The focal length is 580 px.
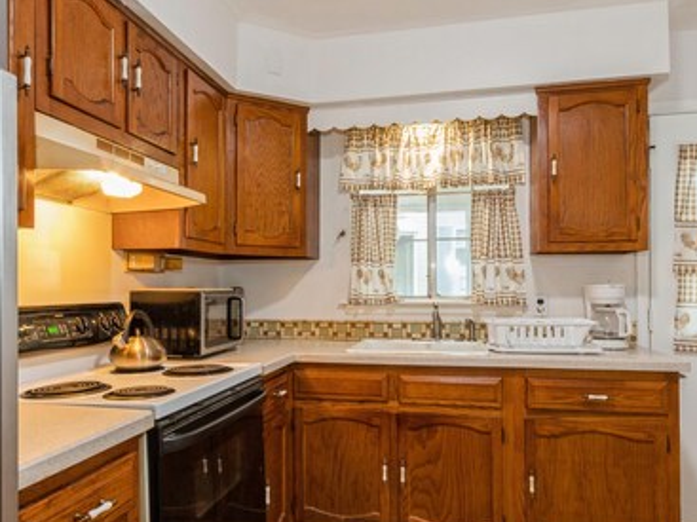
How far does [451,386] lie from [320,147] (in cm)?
158

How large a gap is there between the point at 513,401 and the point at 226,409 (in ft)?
4.20

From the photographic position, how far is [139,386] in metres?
1.72

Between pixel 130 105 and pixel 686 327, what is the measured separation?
279 cm

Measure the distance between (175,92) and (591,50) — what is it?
190cm

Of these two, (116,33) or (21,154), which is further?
(116,33)

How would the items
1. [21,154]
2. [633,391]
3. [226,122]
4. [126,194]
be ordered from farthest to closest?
[226,122], [633,391], [126,194], [21,154]

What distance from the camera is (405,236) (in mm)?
3274

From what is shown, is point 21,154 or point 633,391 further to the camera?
point 633,391

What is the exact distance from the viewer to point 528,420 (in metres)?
2.48

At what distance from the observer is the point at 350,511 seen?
2.60 metres

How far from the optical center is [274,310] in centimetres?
338

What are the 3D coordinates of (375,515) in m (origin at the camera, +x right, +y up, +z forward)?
(0.11, -1.15, 2.58)

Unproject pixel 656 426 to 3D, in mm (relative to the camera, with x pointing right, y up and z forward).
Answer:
(1239, -673, 2391)

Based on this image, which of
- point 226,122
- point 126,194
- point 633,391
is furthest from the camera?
point 226,122

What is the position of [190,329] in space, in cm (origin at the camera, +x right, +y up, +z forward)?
(-68, -29, 242)

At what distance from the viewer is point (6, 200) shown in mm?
666

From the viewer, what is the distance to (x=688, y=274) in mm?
3006

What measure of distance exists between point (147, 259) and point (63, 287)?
0.49 meters

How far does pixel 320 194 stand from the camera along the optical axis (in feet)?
11.0

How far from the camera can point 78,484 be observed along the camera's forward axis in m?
1.16

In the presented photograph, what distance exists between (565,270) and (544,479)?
112 cm

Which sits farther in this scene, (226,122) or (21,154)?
(226,122)
